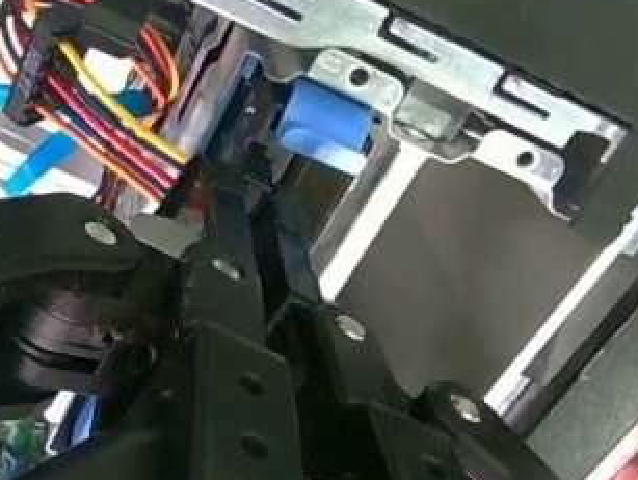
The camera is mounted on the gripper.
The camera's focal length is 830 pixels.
Tell me how far into the scene pixel (476, 212) sits, measured from the camera. Round it. Write numbers in words.
Answer: Twenty-five centimetres
Tell me how far into the scene pixel (435, 131) sits, measured from the camera. Round it. Write numbers in words.
Answer: Sixteen centimetres
Tell me how far into the scene pixel (327, 121) sits, measured from the camera. Round it. Write numbers in words.
Answer: Fifteen centimetres
Tell me how far into the scene pixel (506, 335) sits, measured from the camera. Round it. Write numbers in words.
Answer: Twenty-one centimetres
Tell me how far into the scene pixel (489, 136) sits, measured from the camera. Round it. Write numbers in words.
Answer: Sixteen centimetres
